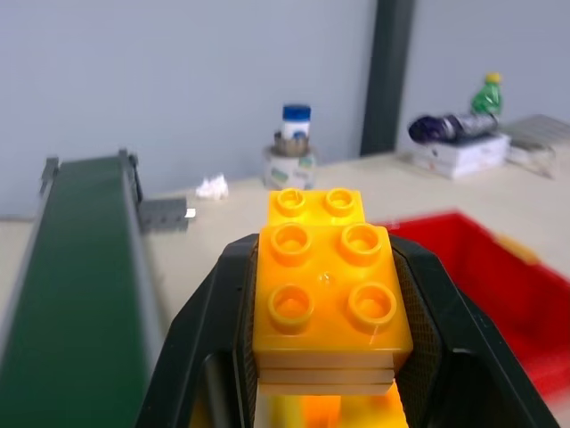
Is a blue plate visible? No.
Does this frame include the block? Yes.
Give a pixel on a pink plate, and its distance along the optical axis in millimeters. No pink plate in view, so I can't say.
